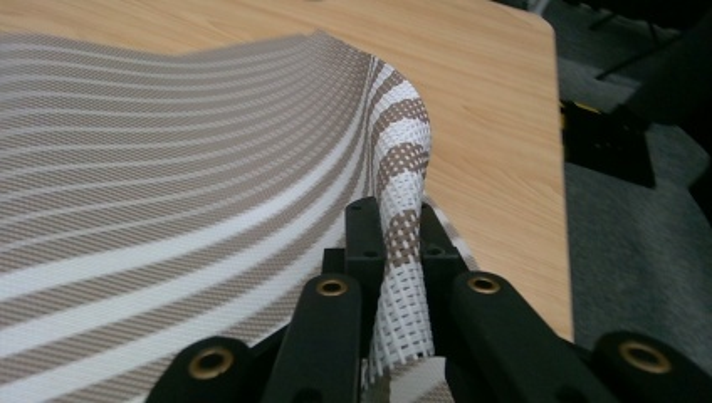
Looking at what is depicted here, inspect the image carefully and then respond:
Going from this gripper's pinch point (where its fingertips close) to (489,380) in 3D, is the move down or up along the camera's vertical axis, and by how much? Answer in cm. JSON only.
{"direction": "down", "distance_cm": 2.0}

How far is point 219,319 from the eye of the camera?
0.17m

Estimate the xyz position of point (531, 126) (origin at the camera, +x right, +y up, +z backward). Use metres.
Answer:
(0.140, 0.059, -0.289)

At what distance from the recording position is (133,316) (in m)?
0.17

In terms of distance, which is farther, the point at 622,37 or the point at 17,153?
the point at 622,37

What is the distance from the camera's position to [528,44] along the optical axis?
1.171 feet

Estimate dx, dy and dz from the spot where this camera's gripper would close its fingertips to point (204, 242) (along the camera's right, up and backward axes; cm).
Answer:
(-8.9, -1.5, -8.1)

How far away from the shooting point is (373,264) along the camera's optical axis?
0.08 meters

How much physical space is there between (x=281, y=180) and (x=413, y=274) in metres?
0.16

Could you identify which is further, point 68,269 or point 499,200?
point 499,200

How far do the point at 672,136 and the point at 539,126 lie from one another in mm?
1480

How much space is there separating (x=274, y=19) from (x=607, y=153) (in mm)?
1278

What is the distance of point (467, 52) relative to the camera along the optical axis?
1.092 feet

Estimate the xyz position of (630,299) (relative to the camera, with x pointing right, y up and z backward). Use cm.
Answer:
(71.5, -25.7, -94.1)

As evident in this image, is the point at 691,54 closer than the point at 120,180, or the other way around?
the point at 120,180

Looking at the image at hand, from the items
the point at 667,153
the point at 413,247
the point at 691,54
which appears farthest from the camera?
the point at 667,153

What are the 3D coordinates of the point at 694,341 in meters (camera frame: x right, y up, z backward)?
(0.840, -0.349, -0.901)

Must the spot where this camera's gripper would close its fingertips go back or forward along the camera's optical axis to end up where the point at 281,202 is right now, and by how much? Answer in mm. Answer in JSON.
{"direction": "forward", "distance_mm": 102}

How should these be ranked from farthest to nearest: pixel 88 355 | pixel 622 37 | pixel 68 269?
pixel 622 37 > pixel 68 269 > pixel 88 355

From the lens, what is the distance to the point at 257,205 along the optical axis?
0.691ft

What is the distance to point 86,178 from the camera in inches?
7.98

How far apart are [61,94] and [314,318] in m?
0.26

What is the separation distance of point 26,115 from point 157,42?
0.10m

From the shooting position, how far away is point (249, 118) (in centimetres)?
24.8

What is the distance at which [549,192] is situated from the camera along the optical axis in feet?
0.83

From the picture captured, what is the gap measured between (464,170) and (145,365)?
21.2 cm

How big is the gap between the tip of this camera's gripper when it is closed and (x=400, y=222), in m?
0.03
